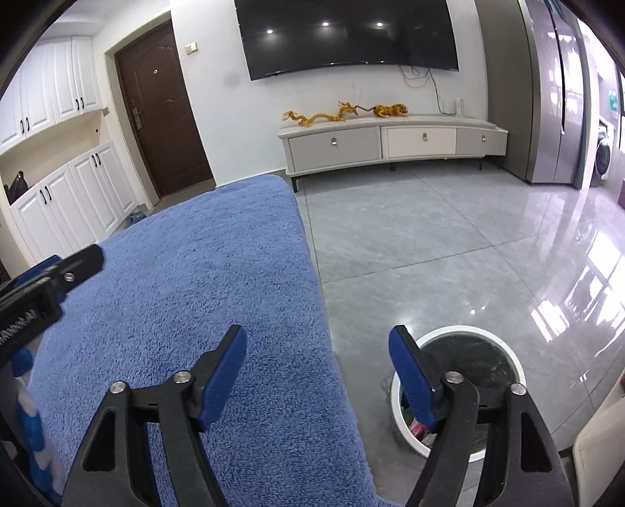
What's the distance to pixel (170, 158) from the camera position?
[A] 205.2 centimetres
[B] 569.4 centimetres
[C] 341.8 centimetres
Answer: [A] 205.2 centimetres
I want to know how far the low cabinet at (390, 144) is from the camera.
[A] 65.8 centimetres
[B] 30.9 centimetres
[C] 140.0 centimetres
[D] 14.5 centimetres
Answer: [C] 140.0 centimetres
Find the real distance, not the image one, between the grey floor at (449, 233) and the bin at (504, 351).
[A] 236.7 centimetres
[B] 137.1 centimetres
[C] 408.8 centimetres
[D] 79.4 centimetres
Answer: [D] 79.4 centimetres
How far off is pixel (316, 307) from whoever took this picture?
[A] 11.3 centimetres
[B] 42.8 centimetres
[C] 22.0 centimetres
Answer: [C] 22.0 centimetres
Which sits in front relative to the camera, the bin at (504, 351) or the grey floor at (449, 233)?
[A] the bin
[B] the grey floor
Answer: [A] the bin
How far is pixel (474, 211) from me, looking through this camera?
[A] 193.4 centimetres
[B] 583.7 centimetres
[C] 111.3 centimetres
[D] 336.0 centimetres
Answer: [C] 111.3 centimetres
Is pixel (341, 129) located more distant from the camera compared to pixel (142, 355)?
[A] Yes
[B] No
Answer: [A] Yes
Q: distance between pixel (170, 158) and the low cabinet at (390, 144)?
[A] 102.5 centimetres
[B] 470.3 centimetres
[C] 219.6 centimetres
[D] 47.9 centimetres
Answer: [C] 219.6 centimetres
